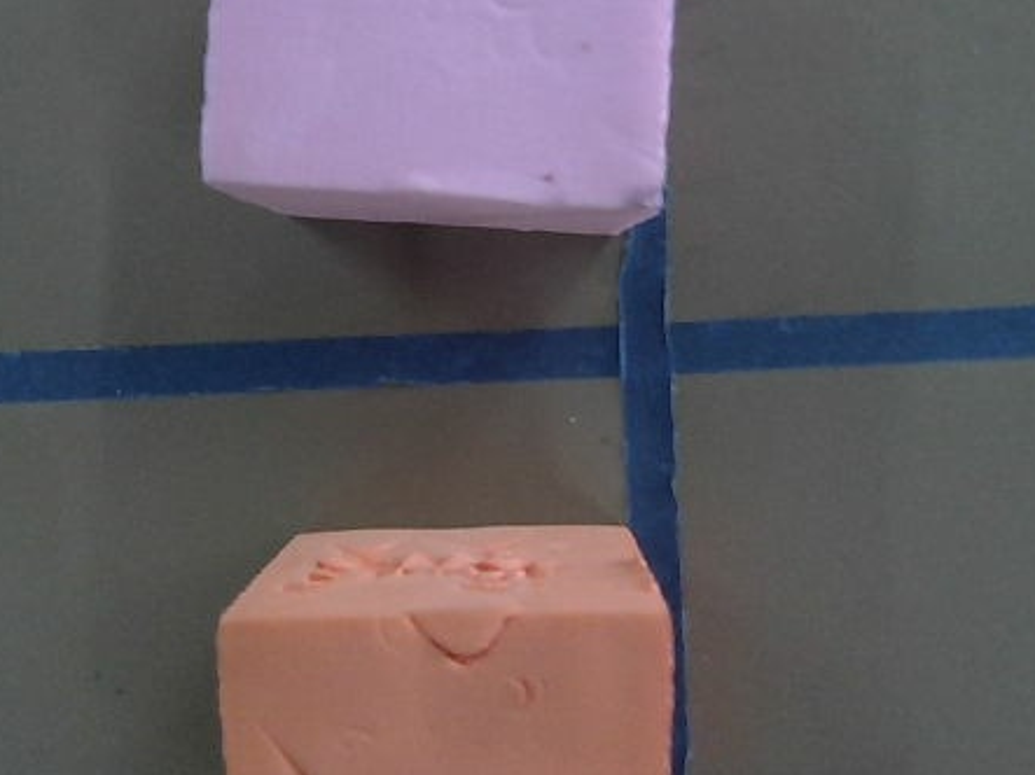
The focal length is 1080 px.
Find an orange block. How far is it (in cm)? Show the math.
Pixel: (431, 685)
Edges: (220, 682), (671, 682)
Apparent size = 671 - 220 = 451 px
Real size: about 6.3 cm
Depth = focal length * real size / apparent size = 1080 * 6.3 / 451 = 15.1 cm
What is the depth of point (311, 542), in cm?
19.7
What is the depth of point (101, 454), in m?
0.210
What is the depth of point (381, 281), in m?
0.207
